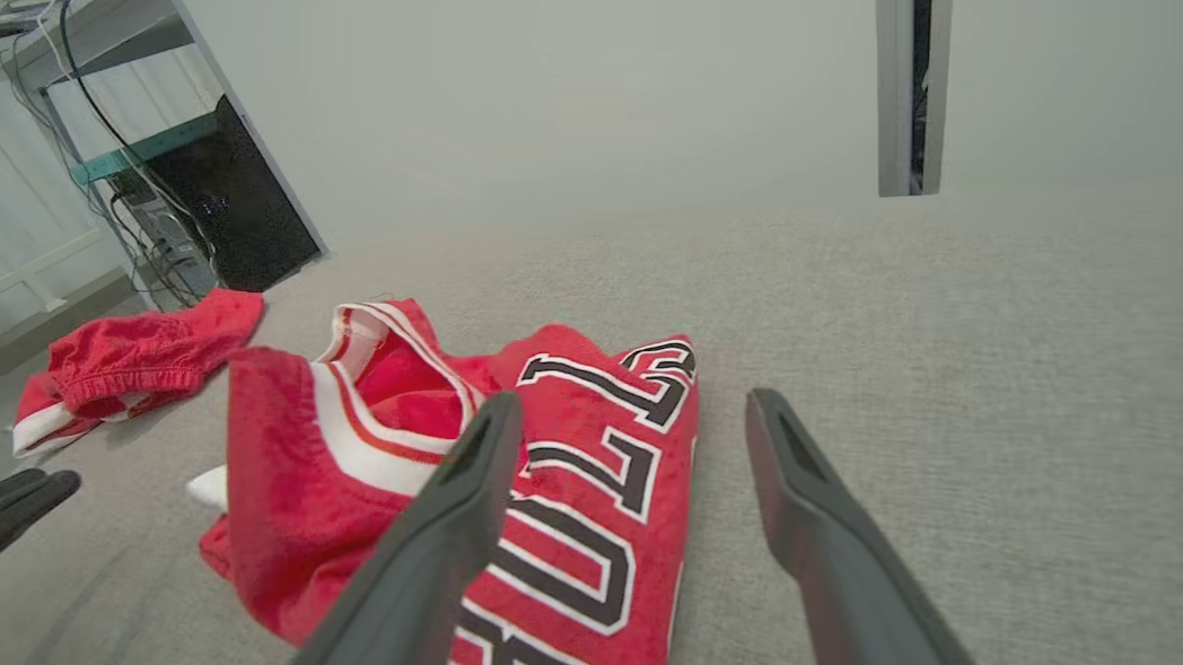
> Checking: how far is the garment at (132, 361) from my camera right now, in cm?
36.9
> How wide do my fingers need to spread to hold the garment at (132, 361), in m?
0.069
